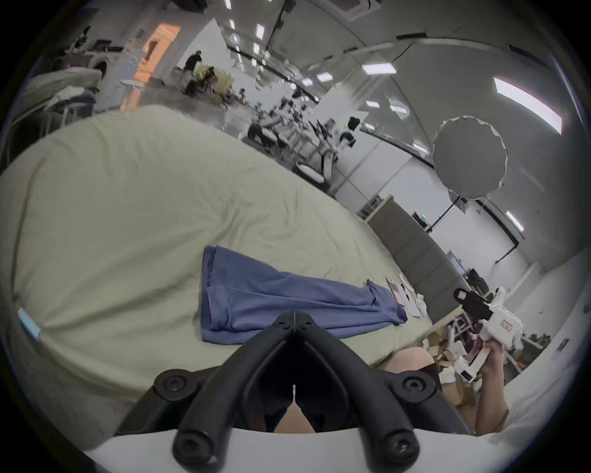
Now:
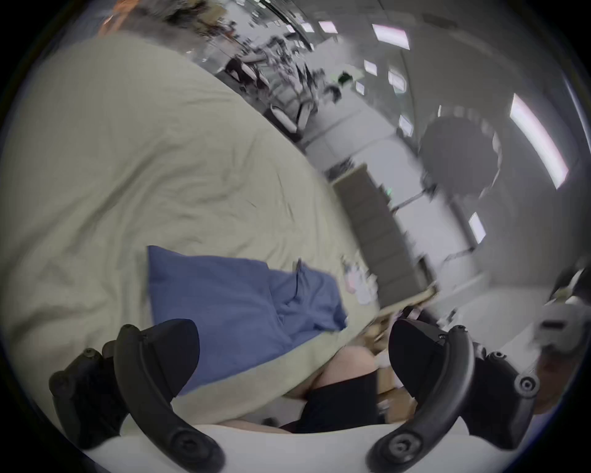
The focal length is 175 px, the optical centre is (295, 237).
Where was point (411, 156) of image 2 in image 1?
[434, 175]
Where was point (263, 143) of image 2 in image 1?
[303, 196]
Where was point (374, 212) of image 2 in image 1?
[410, 235]
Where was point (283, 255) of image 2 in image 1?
[337, 275]
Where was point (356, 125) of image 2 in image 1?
[375, 161]
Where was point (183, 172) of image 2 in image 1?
[260, 220]
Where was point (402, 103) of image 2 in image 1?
[410, 127]
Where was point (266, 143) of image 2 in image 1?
[305, 196]
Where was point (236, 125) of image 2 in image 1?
[280, 186]
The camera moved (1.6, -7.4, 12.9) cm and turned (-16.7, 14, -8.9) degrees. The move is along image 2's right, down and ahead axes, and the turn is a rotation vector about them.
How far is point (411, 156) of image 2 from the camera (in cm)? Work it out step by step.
Same point in image 1: (434, 175)
Lens distortion: too large to triangulate
Estimated depth ≈ 671.4 cm
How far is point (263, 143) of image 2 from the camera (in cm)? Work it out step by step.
Same point in image 1: (303, 196)
Lens distortion: too large to triangulate
Estimated depth ≈ 61.8 cm
